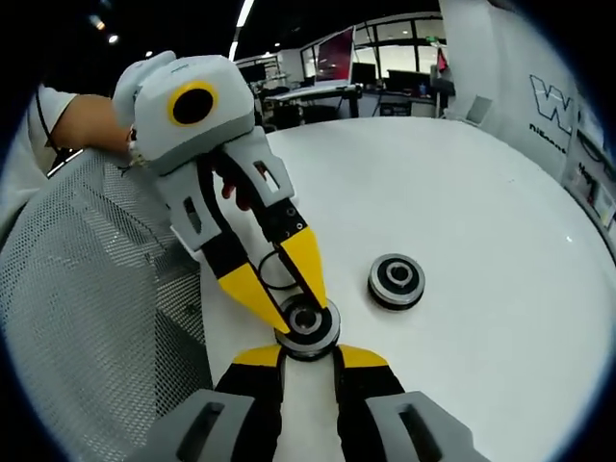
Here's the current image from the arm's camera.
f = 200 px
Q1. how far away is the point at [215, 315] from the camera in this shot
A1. 14.4 cm

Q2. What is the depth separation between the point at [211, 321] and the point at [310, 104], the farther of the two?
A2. 222.8 cm

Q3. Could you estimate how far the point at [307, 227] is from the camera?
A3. 11.8 cm

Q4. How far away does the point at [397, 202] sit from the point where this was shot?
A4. 22.2 cm

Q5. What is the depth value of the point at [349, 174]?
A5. 27.6 cm

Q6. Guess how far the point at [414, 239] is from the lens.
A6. 18.0 cm

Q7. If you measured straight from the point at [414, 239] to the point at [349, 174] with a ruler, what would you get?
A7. 14.3 cm

